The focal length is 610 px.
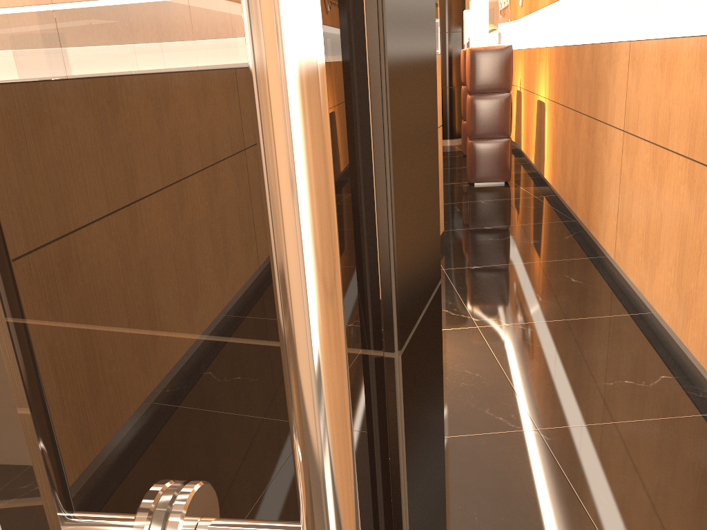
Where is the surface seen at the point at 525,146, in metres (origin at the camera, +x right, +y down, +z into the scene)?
(2.30, -1.58, 8.18)

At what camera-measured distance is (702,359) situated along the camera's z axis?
2626mm

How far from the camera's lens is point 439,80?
4499 mm

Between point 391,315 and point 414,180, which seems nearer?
point 391,315

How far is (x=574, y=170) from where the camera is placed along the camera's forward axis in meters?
5.13

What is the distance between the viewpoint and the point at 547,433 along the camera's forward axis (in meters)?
2.42

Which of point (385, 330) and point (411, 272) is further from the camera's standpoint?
point (411, 272)

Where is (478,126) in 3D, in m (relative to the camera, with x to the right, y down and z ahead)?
(1.38, -1.53, 6.76)

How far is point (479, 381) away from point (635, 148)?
1.71m

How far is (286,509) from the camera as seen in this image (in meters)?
0.43

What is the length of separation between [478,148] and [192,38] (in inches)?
269

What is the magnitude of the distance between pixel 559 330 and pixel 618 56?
1.81 meters

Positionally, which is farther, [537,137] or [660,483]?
[537,137]

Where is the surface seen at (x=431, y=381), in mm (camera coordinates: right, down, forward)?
(177, 267, 1399)

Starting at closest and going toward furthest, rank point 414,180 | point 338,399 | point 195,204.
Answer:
point 338,399, point 195,204, point 414,180

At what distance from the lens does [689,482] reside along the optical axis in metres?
2.10

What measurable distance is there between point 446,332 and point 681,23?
1861 millimetres

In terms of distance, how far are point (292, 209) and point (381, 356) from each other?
89cm

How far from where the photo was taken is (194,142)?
28 cm

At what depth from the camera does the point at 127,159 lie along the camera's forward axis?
224mm

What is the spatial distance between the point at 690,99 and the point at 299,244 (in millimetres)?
3011

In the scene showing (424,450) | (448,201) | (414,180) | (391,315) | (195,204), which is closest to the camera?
(195,204)

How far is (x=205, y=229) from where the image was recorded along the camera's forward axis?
30cm
